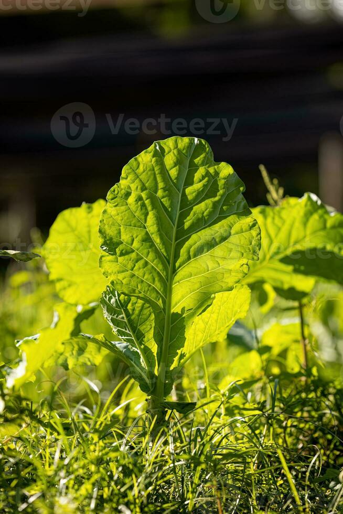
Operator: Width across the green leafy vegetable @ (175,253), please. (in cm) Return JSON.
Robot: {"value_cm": 16.4}
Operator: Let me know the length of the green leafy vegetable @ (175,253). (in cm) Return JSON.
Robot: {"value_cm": 28.6}
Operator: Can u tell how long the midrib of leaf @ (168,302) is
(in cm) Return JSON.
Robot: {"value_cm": 27.1}
